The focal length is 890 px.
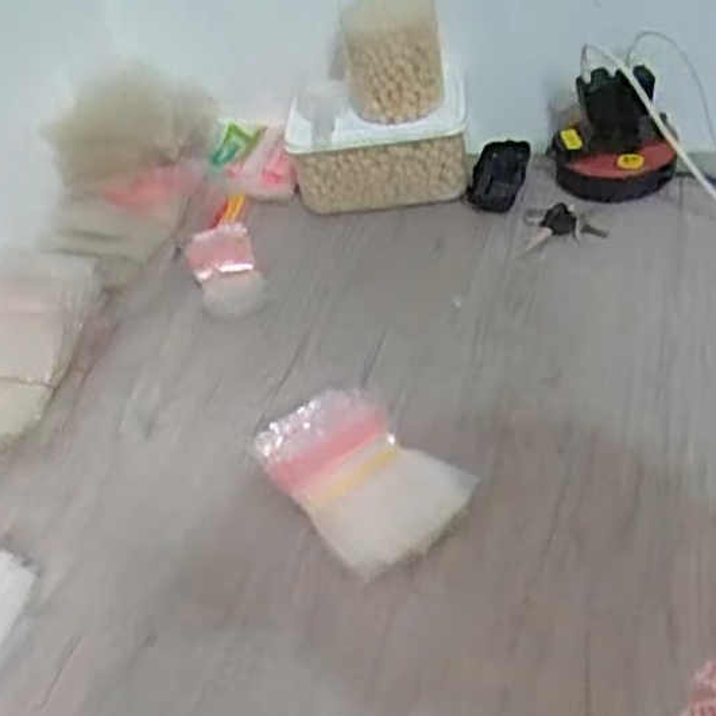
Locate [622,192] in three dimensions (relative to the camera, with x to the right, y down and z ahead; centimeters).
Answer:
(27.1, -17.0, 92.1)

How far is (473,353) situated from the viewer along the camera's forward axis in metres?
0.785

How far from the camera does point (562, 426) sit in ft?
2.324

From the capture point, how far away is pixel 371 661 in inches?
22.46

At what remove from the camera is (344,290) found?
919 millimetres

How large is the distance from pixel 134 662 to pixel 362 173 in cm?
55.5

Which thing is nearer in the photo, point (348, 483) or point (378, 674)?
point (378, 674)

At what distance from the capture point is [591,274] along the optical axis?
2.898 feet

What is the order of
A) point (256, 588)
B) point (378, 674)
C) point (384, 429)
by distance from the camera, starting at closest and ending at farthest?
point (378, 674) < point (256, 588) < point (384, 429)

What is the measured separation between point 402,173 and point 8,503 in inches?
20.05

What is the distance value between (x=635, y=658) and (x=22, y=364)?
1.918 ft

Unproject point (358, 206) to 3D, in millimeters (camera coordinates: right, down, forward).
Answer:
(0, -167, 992)

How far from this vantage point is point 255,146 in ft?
3.494

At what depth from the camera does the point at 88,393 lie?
849mm

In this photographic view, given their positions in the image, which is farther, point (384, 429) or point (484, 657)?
point (384, 429)

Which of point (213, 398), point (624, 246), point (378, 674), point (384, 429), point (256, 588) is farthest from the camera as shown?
point (624, 246)

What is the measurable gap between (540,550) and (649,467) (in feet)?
0.379

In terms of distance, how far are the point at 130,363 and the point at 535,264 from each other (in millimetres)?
404

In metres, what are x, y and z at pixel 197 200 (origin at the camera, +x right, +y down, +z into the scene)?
(-0.171, -0.168, 0.951)

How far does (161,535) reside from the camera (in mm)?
685

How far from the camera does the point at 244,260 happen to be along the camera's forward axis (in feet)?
2.973

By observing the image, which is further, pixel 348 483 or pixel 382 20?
pixel 382 20

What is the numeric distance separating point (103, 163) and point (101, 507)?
0.387 m
